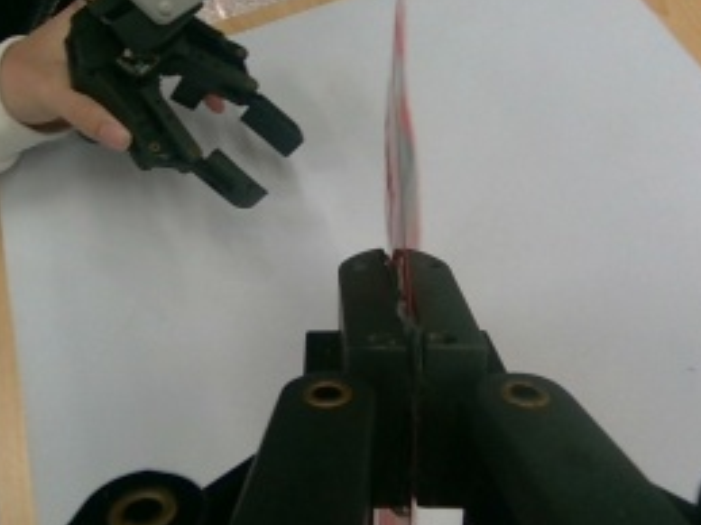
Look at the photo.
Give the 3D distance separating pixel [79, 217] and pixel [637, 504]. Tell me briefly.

408 mm or so.

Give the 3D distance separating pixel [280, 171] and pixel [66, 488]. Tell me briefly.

233 mm or so.

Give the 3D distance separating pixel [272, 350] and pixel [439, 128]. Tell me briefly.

190 mm or so.

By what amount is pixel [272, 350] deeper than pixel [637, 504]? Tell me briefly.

Just about 294 mm.

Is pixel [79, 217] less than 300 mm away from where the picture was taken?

no

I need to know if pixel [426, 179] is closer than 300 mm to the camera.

no

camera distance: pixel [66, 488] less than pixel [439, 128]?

yes

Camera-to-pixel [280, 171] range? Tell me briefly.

Maybe 402 mm.

